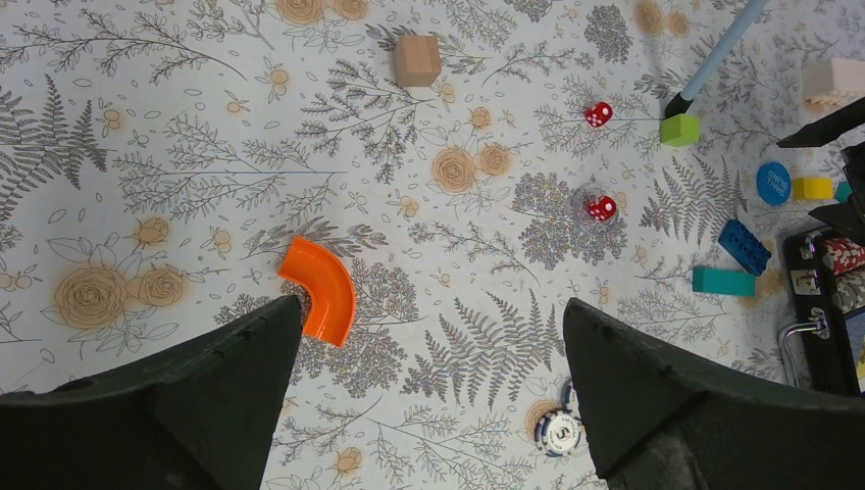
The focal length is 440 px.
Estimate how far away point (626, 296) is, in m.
0.431
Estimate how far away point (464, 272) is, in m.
0.377
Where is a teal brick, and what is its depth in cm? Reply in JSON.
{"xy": [716, 281], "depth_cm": 45.7}
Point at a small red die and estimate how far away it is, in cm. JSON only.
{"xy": [599, 114], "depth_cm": 41.5}
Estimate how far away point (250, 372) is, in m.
0.108
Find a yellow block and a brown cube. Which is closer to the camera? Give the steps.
Yellow block: pixel (812, 188), depth ≈ 51.2 cm
Brown cube: pixel (415, 55), depth ≈ 34.3 cm
Comparison: 34.3 < 51.2
Closer to the camera: brown cube
